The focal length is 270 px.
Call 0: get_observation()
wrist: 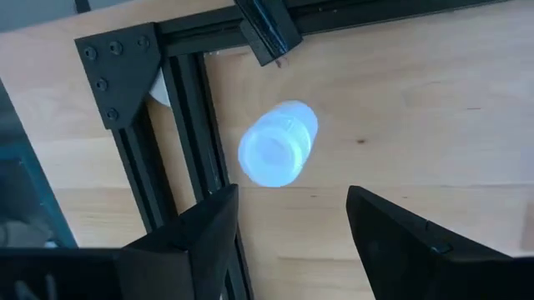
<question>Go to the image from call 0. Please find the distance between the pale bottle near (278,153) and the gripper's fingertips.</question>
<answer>about 28 millimeters</answer>
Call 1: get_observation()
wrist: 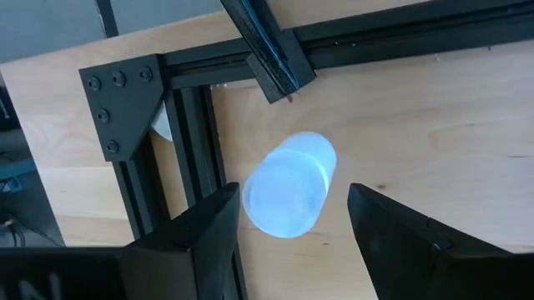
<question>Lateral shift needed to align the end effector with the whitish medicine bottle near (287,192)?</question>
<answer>3 millimeters to the left</answer>
